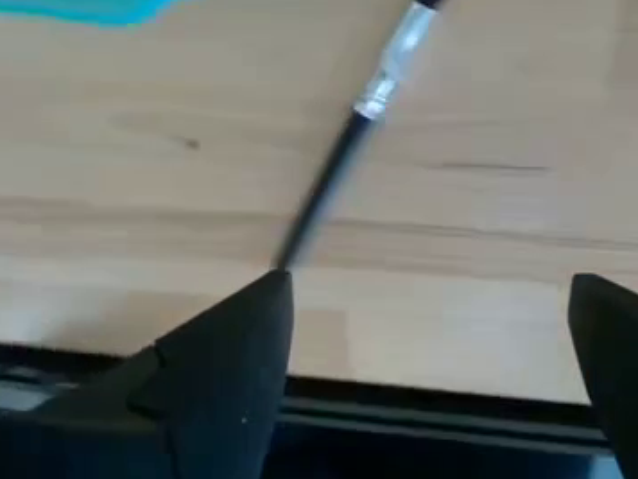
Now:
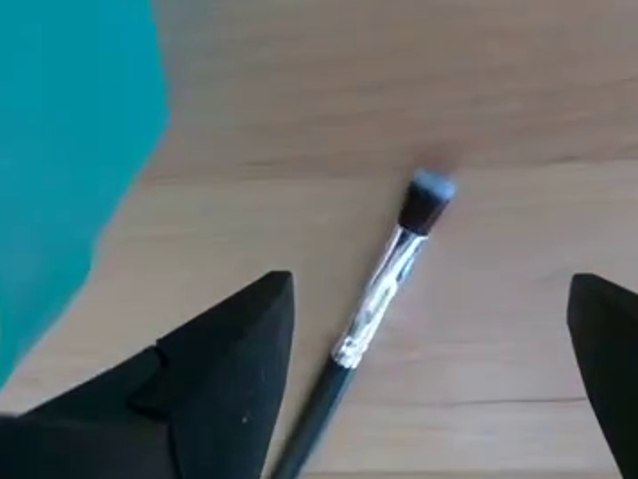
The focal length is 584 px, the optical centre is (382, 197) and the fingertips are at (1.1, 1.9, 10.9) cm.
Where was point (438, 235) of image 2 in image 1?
[445, 12]
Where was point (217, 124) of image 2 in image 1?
out of view
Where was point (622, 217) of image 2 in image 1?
[584, 13]
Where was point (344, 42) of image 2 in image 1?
out of view
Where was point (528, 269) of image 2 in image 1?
[510, 50]
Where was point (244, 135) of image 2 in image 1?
out of view
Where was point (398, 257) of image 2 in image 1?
[412, 28]
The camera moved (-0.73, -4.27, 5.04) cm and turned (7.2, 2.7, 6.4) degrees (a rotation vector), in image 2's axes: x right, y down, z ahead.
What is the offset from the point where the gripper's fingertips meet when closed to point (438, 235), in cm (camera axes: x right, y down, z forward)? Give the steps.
In image 1: (445, 12)
Lens distortion: small
Corrected for the turn = (445, 12) rotated by (-7.2, -2.7, -6.4) degrees = (400, 86)
Parallax in y = 86 - 235 = -149 px
Pixels from centre = 86 - 197 = -111 px
Depth = (focal length · move down - pixels from centre · move ahead) / parallax = (584 · (-4.27) - (-111) · 5.04) / (-149) = (-2493.68 - (-559.44)) / (-149) = -1934.24 / (-149) = 13.0 cm
Right of the camera = (x - centre x) · depth / focal length = (438 - 382) · 13.0 / 584 = 1.2 cm
Down from the camera = (y - centre y) · depth / focal length = (235 - 197) · 13.0 / 584 = 0.8 cm
Offset = (right, down, depth) - fingertips = (1.2, 0.8, 13.0) - (1.1, 1.9, 10.9) = (0.1, -1.1, 2.1) cm
Would the fingertips close on that exact spot? no
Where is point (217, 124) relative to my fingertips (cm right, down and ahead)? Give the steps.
In image 1: out of view, so can't triangulate
Depth by eye ≈ 12.4 cm
Right of the camera = (x - centre x) · depth / focal length = (217 - 382) · 12.4 / 584 = -3.5 cm
Down from the camera = (y - centre y) · depth / focal length = (124 - 197) · 12.4 / 584 = -1.6 cm
Offset = (right, down, depth) - fingertips = (-3.5, -1.6, 12.4) - (1.1, 1.9, 10.9) = (-4.6, -3.5, 1.5) cm
Would the fingertips close on that exact spot? no
